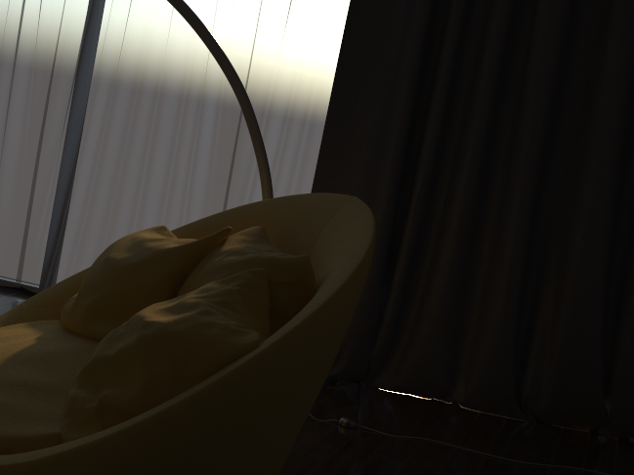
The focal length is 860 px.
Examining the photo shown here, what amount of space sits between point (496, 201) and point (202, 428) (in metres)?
2.43

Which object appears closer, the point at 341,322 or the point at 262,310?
the point at 341,322

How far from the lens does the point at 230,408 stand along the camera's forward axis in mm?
1900

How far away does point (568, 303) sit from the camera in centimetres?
386

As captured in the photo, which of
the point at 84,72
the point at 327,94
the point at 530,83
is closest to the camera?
the point at 530,83

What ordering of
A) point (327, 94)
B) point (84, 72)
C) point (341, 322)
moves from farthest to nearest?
point (84, 72) → point (327, 94) → point (341, 322)

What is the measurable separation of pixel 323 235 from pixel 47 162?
2718 millimetres

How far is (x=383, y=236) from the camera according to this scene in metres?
4.00

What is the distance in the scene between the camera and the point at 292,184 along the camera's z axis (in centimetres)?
455

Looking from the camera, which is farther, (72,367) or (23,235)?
(23,235)

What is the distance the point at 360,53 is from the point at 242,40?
82 cm

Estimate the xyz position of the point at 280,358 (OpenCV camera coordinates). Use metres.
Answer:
(-0.08, 0.26, 1.94)

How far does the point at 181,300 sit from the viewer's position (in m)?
2.24

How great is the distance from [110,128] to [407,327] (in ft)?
6.31

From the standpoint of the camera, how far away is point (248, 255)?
248cm

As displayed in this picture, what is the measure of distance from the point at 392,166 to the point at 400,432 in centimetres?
118

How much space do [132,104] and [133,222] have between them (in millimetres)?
637

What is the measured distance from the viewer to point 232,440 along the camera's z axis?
1947 mm

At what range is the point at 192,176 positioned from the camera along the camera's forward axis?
462cm

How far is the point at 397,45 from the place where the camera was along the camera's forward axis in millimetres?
3980

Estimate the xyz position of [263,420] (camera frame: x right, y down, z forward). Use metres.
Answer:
(-0.12, 0.41, 1.99)

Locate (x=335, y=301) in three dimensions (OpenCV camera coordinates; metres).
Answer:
(0.05, 0.15, 2.05)

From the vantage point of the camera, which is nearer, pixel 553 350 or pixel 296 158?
pixel 553 350
